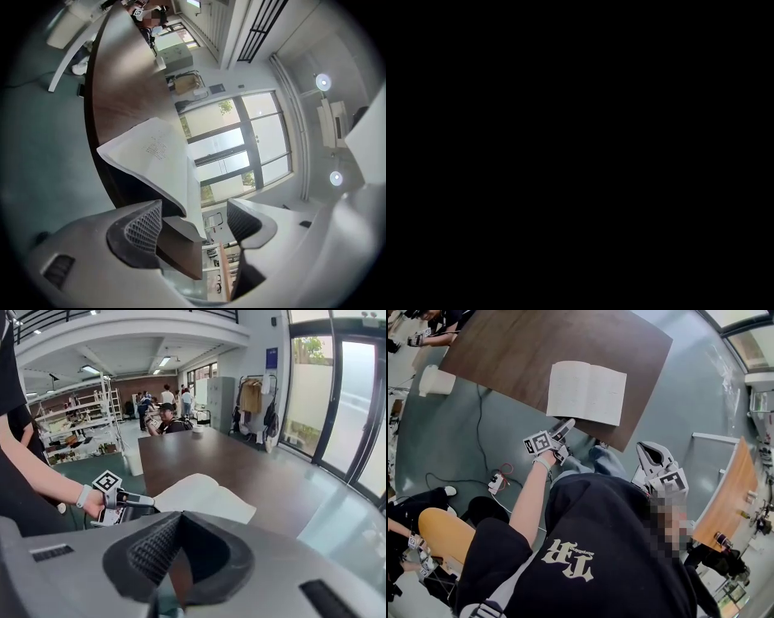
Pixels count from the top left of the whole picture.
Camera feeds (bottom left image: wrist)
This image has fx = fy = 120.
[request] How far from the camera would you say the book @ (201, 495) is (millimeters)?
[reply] Somewhere near 477 mm.
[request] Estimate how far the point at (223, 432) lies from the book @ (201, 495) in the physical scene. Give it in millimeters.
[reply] Best guess: 3663 mm.
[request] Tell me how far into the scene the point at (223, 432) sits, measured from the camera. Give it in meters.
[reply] 3.833 m or so.
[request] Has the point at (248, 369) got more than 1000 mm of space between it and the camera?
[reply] Yes.
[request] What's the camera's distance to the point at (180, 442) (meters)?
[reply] Looks like 1.017 m.
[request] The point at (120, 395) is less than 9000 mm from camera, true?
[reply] Yes.
